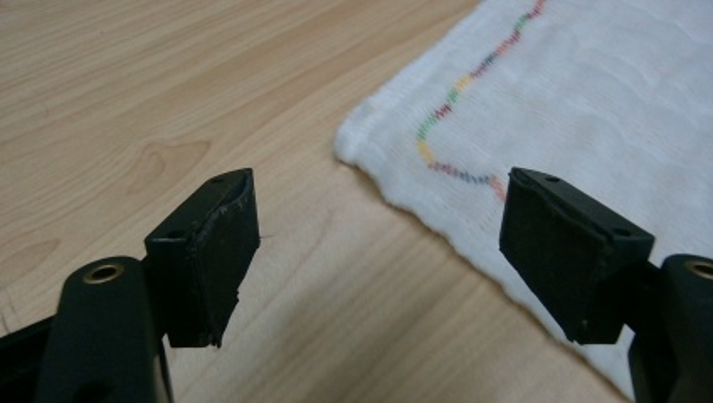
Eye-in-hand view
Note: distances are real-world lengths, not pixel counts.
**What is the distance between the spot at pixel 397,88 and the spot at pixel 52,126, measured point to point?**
approx. 0.158 m

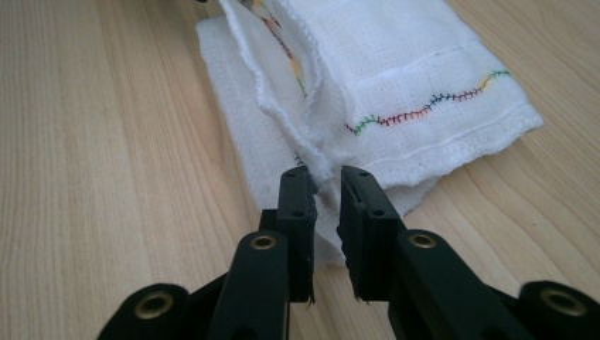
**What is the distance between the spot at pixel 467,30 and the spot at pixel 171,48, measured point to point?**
approx. 0.162 m

